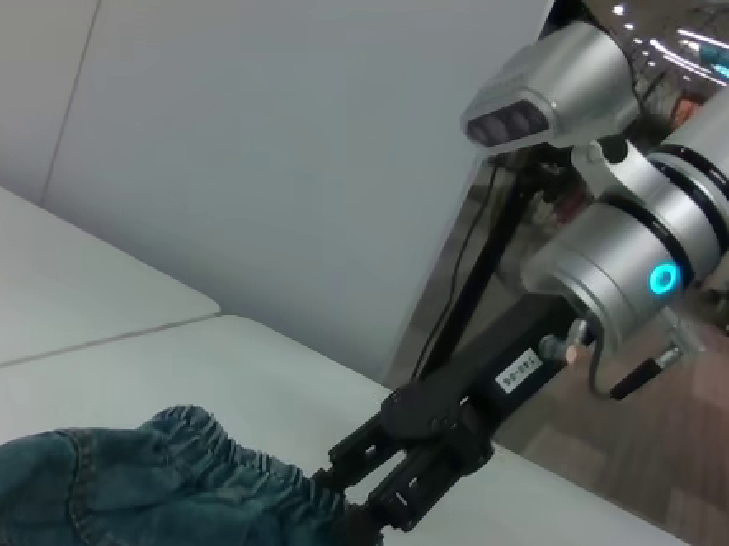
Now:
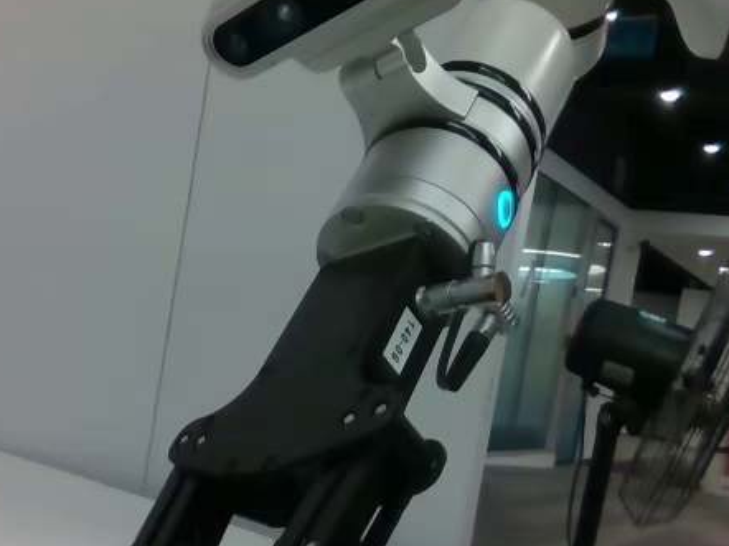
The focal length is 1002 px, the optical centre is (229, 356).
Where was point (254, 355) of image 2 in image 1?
[203, 67]
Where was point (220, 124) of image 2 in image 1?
out of view
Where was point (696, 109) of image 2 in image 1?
out of view
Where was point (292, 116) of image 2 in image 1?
out of view
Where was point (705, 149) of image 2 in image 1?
out of view
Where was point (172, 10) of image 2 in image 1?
out of view
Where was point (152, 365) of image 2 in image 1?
[71, 51]
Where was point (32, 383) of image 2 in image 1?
out of view
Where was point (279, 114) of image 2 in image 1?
out of view
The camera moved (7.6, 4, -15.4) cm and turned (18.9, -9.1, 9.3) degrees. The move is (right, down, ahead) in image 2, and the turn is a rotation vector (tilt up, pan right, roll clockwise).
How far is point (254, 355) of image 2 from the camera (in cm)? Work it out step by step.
In image 1: (203, 67)
Lens distortion: small
Corrected for the turn = (203, 67) rotated by (-18.9, 9.1, -9.3) degrees = (343, 399)
Disparity in x = 343 - 254 = 89 px
Pixels from centre = 343 - 229 = 114 px
Depth = (focal length * move right - pixels from centre * move ahead) / disparity = (1002 * 7.6 - 114 * (-15.4)) / 89 = (7615.2 - (-1755.6)) / 89 = 9370.8 / 89 = 105.3 cm
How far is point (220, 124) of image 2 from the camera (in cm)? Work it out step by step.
In image 1: out of view, so can't triangulate
Depth: about 109.9 cm
